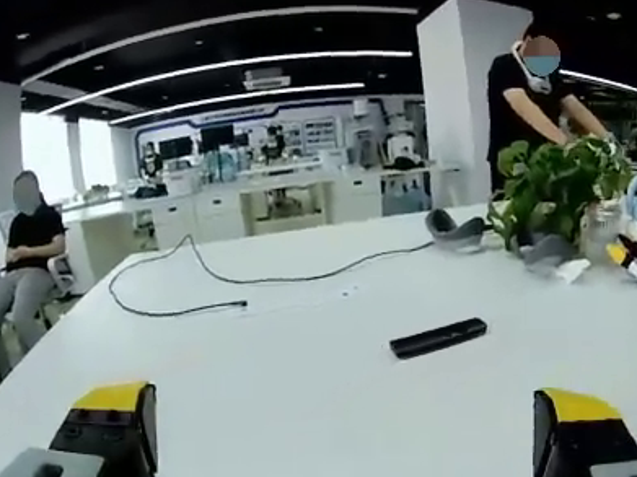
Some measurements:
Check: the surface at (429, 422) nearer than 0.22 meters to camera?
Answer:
no
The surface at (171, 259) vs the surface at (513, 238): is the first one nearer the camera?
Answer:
no
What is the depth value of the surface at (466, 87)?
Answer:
approx. 2.186 meters
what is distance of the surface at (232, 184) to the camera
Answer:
approx. 2.882 meters
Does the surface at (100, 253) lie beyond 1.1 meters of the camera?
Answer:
yes
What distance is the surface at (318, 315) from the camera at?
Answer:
approx. 0.597 meters
